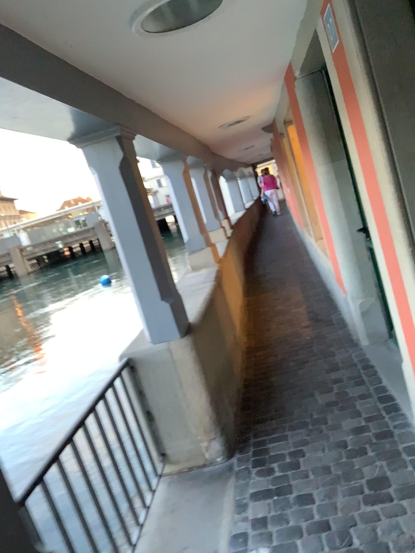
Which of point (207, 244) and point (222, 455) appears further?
point (207, 244)

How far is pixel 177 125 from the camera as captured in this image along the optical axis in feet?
13.3

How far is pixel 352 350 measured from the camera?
340cm

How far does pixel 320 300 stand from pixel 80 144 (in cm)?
317

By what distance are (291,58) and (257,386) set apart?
2196 mm

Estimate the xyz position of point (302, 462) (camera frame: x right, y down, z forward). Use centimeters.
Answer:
(49, 97, 233)

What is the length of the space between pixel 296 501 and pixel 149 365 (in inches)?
39.4

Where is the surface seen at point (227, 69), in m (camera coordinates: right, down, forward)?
(0.12, -1.14, 2.60)

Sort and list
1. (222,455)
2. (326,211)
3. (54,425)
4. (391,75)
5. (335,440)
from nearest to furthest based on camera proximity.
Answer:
(391,75) < (54,425) < (335,440) < (222,455) < (326,211)

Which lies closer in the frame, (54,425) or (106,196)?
(54,425)

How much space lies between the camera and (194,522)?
7.17ft

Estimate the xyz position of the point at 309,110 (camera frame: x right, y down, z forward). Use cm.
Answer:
(70, -109, 313)

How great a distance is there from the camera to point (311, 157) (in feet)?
10.7

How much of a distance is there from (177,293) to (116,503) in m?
1.11

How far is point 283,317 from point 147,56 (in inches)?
124

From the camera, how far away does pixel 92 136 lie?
2.23m

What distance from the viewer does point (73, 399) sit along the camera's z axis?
1941 mm

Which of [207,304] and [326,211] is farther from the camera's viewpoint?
[326,211]

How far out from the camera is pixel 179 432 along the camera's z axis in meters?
2.61

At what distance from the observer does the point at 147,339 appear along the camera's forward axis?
2.55m

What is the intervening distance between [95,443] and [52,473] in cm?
34

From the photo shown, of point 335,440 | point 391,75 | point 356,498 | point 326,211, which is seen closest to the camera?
point 391,75

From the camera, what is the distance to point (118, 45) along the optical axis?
5.64ft
